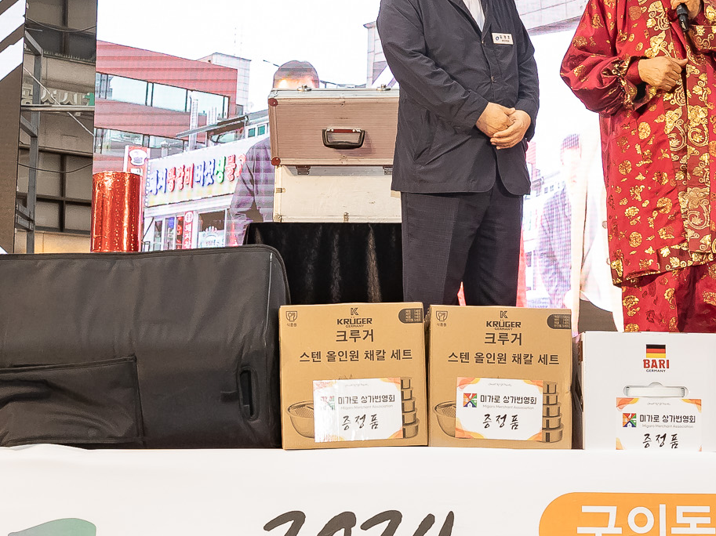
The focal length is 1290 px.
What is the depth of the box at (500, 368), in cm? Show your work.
Edge pixels: (427, 374), (571, 374)
Real size ~ 23.7 cm
Apparent size = 571 - 427 = 144 px
Distance = focal length * real size / apparent size = 1290 * 23.7 / 144 = 212.3 cm
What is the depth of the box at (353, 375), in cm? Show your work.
Edge pixels: (280, 375), (426, 375)
Real size ~ 23.7 cm
Apparent size = 426 - 280 = 146 px
Distance = focal length * real size / apparent size = 1290 * 23.7 / 146 = 209.4 cm
